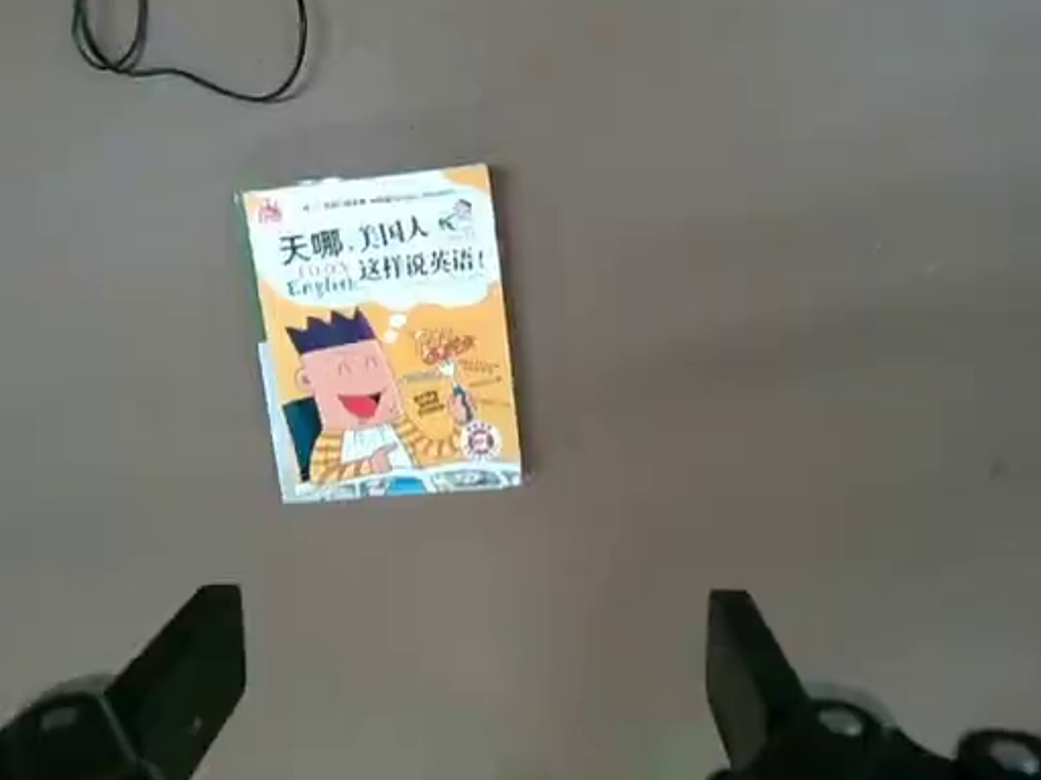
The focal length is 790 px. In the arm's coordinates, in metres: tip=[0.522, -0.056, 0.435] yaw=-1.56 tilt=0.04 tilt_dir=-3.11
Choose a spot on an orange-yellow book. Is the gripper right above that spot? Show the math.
Orange-yellow book: pixel (391, 334)
Spot straight below the gripper: (520, 310)
Error right in the image ≈ -0.093 m
Error up in the image ≈ -0.013 m
Image right, in the arm's axes = (cos(yaw), sin(yaw)) = (cos(-1.56), sin(-1.56)) = (0.011, -1.000)
Image up, in the arm's axes = (-sin(yaw), cos(yaw)) = (1.000, 0.011)
Move = error right · image right + error up · image up = -0.093 · (0.011, -1.000) + (-0.013) · (1.000, 0.011) = (-0.014, 0.093) m
Goal = tip + move = (0.522, -0.056) + (-0.014, 0.093) = (0.508, 0.037) m
Length of the move = √((-0.014)² + 0.093²) = 0.094 m
Lined up (within 0.02 m)? 0.094 ≥ 0.02, so no
